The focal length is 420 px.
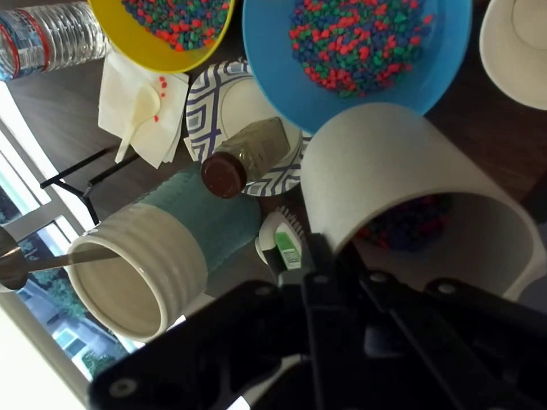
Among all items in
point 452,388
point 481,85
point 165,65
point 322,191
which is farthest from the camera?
point 165,65

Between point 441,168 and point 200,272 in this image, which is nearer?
point 441,168

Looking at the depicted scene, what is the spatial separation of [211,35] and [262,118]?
0.102 m

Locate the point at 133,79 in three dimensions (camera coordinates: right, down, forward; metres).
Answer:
(-0.175, -0.157, 0.513)

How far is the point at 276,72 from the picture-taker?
15.16 inches

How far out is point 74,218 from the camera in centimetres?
104.2

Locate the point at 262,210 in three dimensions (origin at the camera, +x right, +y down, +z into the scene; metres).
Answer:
(-0.014, 0.007, 0.535)

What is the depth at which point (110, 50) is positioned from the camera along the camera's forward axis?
0.507 m

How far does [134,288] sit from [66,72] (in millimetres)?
327

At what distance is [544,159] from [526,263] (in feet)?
0.857

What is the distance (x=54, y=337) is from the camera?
3.042 ft

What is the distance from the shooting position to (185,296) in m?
0.413

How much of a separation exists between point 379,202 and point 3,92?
1.140 metres

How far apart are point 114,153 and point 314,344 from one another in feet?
1.914

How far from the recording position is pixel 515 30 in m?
0.323

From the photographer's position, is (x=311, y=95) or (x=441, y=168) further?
(x=311, y=95)

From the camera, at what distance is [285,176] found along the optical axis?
0.455 meters

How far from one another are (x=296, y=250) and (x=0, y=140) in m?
0.957

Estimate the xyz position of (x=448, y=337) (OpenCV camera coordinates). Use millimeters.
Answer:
(39, 30, 95)

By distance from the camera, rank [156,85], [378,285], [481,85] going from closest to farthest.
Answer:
[378,285] < [481,85] < [156,85]

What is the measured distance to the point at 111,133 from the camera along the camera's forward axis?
0.573 m

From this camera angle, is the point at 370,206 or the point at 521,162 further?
the point at 521,162

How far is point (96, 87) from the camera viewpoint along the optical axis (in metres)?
0.562
